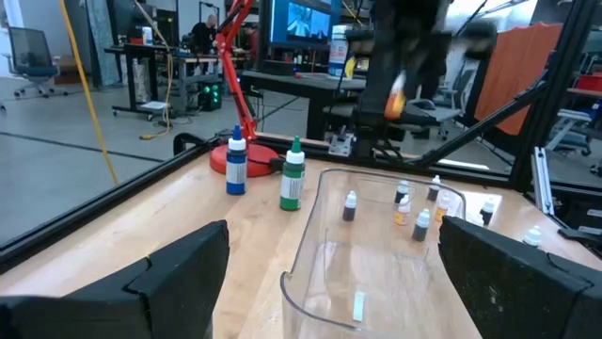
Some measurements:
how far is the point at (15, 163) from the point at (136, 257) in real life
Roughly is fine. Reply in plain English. They're about 262 centimeters apart.
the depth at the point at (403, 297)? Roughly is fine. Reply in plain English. The point at (403, 297) sits about 33 centimeters away.
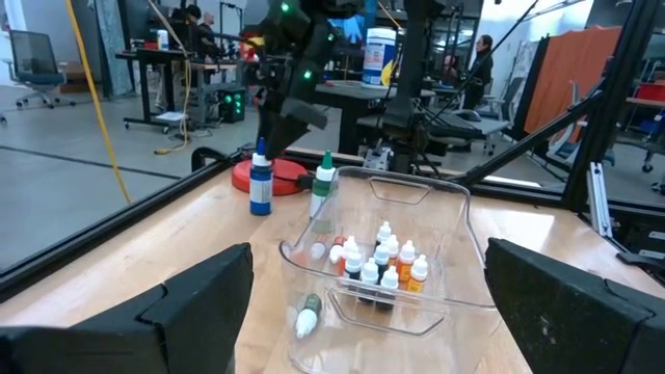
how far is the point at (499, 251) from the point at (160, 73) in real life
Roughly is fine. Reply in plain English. They're about 403 centimeters apart.
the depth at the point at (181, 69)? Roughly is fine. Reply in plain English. The point at (181, 69) sits about 346 centimeters away.
